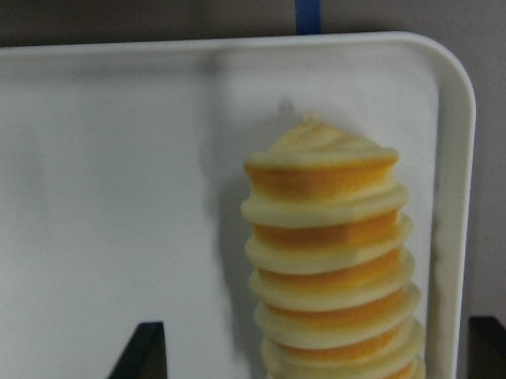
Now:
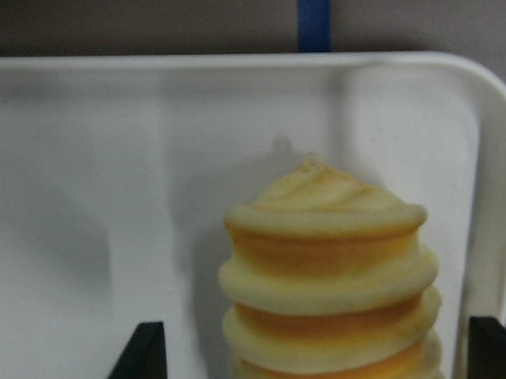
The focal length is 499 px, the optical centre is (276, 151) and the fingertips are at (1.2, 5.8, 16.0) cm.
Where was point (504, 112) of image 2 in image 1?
[455, 78]
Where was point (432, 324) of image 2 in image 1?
[405, 241]
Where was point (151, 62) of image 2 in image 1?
[188, 45]
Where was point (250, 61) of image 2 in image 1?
[261, 42]
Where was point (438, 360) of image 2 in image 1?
[412, 272]
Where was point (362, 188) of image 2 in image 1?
[348, 137]
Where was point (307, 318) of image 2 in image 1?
[310, 230]
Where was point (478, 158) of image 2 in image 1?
[438, 116]
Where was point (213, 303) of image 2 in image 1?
[235, 239]
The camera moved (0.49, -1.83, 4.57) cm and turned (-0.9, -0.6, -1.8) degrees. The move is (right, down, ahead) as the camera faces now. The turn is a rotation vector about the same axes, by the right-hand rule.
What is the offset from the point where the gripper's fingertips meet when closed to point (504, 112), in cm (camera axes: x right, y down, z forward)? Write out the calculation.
Match in image 1: (455, 78)
Lens distortion: small
Without the rotation = (455, 78) rotated by (0.9, 0.6, 1.8) degrees = (464, 75)
Shift in x = 464 - 504 = -40 px
Pixels from centre = 464 - 276 = 188 px
Depth = (focal length * move right - pixels from centre * move ahead) / shift = (499 * 0.49 - 188 * 4.57) / (-40) = (244.51 - 859.16) / (-40) = -614.65 / (-40) = 15.4 cm
Right of the camera = (x - centre x) * depth / focal length = (504 - 276) * 15.4 / 499 = 7.0 cm
Down from the camera = (y - centre y) * depth / focal length = (112 - 151) * 15.4 / 499 = -1.2 cm
From the fingertips = (right, down, depth) - fingertips = (7.0, -1.2, 15.4) - (1.2, 5.8, 16.0) = (5.8, -7.0, -0.6) cm
Is that point where the fingertips would close? no
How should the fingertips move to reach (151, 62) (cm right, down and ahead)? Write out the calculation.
Match in image 1: (188, 45)
Lens distortion: small
Without the rotation = (188, 45) rotated by (0.9, 0.6, 1.8) degrees = (197, 34)
Shift in x = 197 - 151 = 46 px
Pixels from centre = 197 - 276 = -79 px
Depth = (focal length * move right - pixels from centre * move ahead) / shift = (499 * 0.49 - (-79) * 4.57) / 46 = (244.51 - (-361.03)) / 46 = 605.54 / 46 = 13.2 cm
Right of the camera = (x - centre x) * depth / focal length = (151 - 276) * 13.2 / 499 = -3.3 cm
Down from the camera = (y - centre y) * depth / focal length = (62 - 151) * 13.2 / 499 = -2.4 cm
From the fingertips = (right, down, depth) - fingertips = (-3.3, -2.4, 13.2) - (1.2, 5.8, 16.0) = (-4.5, -8.2, -2.8) cm
Is that point where the fingertips would close? no
